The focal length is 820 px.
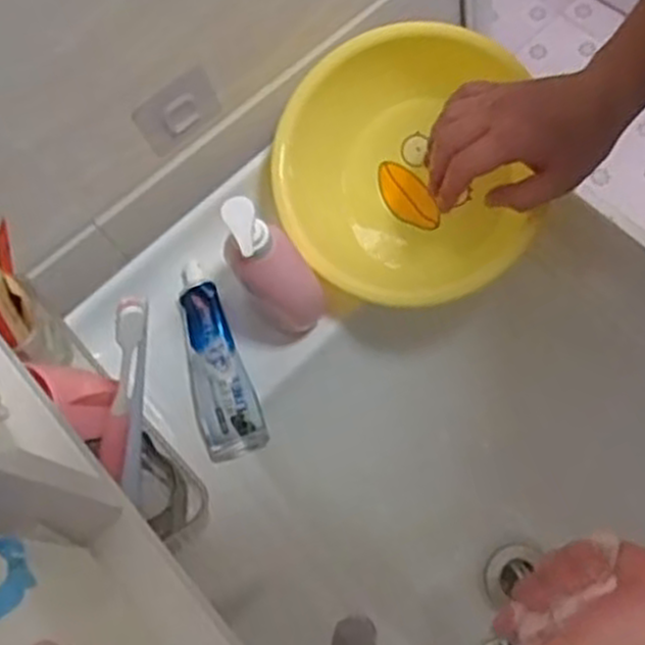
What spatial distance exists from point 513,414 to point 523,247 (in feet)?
0.65

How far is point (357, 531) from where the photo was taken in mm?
718

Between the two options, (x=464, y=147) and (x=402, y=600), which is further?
(x=402, y=600)

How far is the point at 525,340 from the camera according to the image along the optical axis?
0.75m

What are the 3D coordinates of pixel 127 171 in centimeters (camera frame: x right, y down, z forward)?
(-15.6, -12.3, 67.7)

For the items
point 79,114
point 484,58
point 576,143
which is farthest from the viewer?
point 484,58

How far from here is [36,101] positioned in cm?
57.2

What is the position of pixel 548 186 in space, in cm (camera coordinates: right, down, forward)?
(16.2, -9.7, 56.7)

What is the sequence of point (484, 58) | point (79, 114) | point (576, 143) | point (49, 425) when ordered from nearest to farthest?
point (49, 425), point (576, 143), point (79, 114), point (484, 58)

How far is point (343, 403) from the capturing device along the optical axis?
0.72 meters

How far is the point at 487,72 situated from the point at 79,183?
35.4cm

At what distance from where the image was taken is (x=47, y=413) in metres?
0.34

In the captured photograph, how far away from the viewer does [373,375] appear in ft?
2.39

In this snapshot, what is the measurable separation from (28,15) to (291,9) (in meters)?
0.21

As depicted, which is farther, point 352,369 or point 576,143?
point 352,369

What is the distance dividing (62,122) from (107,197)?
9.4cm

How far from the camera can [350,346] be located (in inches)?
28.37

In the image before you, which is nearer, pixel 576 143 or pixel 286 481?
pixel 576 143

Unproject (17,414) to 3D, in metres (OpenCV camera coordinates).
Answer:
(-0.114, 0.034, 0.334)

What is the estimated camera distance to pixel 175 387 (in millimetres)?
704

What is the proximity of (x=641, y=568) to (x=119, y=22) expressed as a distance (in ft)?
1.62

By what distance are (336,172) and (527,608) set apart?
400 millimetres

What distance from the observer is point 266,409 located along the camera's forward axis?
2.290 ft
